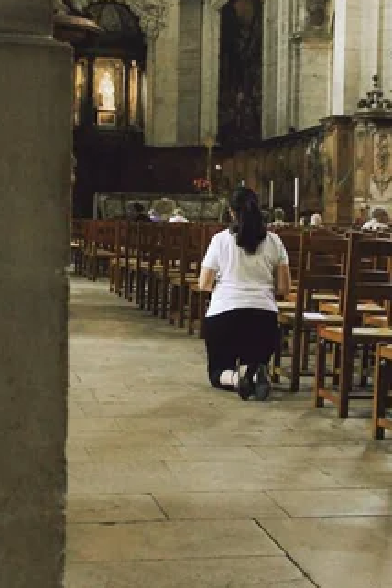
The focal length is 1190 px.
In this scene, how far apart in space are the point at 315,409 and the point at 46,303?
5156 millimetres

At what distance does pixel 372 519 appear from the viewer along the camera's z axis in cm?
457

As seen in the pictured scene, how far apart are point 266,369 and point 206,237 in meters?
4.47

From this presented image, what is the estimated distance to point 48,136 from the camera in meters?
2.39

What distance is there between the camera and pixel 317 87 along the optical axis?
30.5 meters

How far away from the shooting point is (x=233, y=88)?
120ft

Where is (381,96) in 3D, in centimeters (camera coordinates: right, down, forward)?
(388, -413, 2467)

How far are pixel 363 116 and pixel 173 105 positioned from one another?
46.1ft

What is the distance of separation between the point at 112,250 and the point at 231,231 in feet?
40.1

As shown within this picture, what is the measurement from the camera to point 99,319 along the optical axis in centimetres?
1319

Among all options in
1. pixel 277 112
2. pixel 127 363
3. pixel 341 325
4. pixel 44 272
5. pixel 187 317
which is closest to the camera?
pixel 44 272

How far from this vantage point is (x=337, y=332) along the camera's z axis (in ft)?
24.1

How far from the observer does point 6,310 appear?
2.39 metres

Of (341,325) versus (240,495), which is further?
(341,325)

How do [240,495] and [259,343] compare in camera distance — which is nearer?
[240,495]

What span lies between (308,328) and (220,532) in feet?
16.3

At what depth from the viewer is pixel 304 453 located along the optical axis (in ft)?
19.3

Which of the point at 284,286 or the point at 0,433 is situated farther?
the point at 284,286

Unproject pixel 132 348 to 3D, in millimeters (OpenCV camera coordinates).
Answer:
(-549, 478, 10401)

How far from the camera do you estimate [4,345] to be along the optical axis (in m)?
2.40

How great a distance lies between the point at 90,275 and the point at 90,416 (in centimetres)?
1498

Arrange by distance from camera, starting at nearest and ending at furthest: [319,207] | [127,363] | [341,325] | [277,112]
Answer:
[341,325] → [127,363] → [319,207] → [277,112]

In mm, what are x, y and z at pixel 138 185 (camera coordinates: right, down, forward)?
(-1807, -3390, 37366)
